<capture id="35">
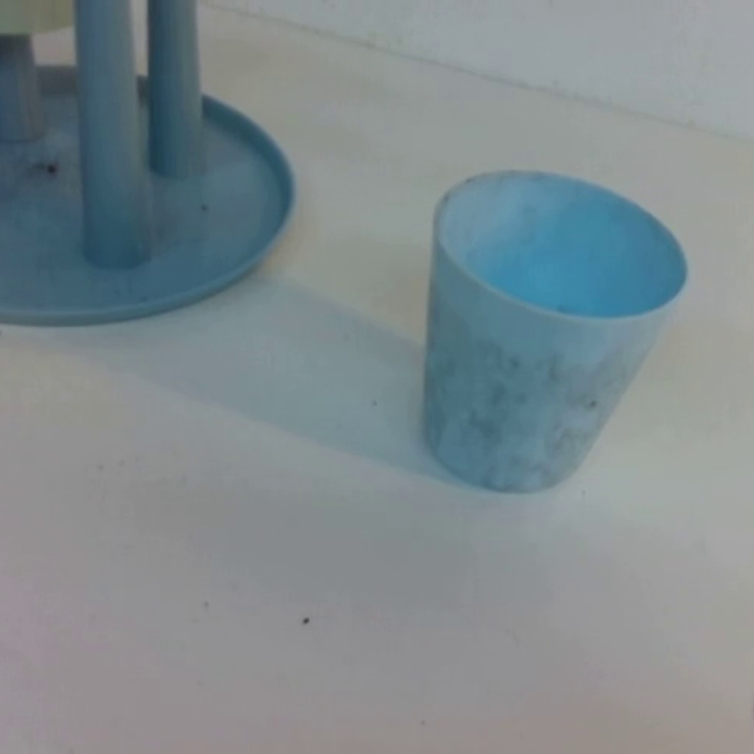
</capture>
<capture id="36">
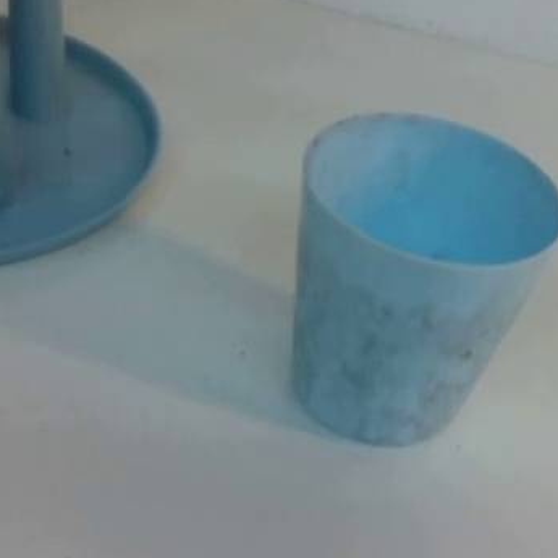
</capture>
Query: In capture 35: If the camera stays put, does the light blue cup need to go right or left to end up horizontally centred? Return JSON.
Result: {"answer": "left"}
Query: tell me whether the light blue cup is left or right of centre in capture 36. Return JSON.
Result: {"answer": "right"}
